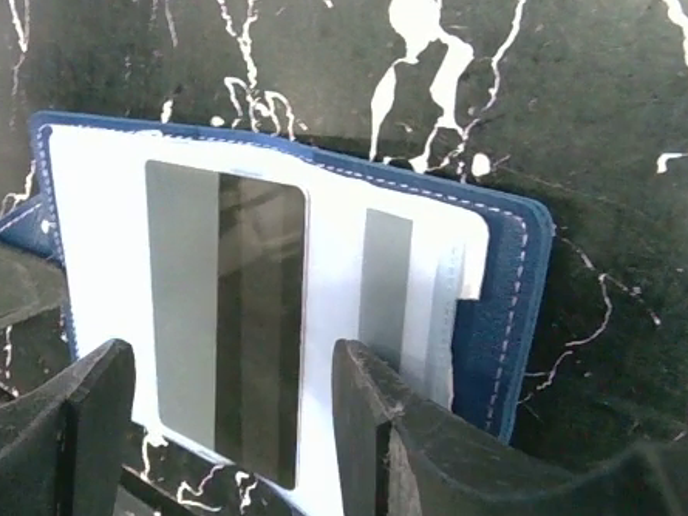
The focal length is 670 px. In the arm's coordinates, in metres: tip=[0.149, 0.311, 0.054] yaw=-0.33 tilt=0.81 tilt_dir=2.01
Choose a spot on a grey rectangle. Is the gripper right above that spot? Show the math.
Grey rectangle: pixel (387, 230)
Going straight down, the gripper lands at: (289, 320)
Offset right in the picture ≈ 0.026 m
Offset up in the picture ≈ 0.027 m
Picture right, in the arm's axes = (cos(yaw), sin(yaw)) = (cos(-0.33), sin(-0.33)) = (0.946, -0.324)
Picture up, in the arm's axes = (-sin(yaw), cos(yaw)) = (0.324, 0.946)
Move = offset right · picture right + offset up · picture up = 0.026 · (0.946, -0.324) + 0.027 · (0.324, 0.946) = (0.033, 0.017) m
New position = tip + move = (0.149, 0.311) + (0.033, 0.017) = (0.182, 0.328) m
Distance to move = √(0.033² + 0.017²) = 0.037 m
Lined up (within 0.02 m)? 0.037 ≥ 0.02, so no
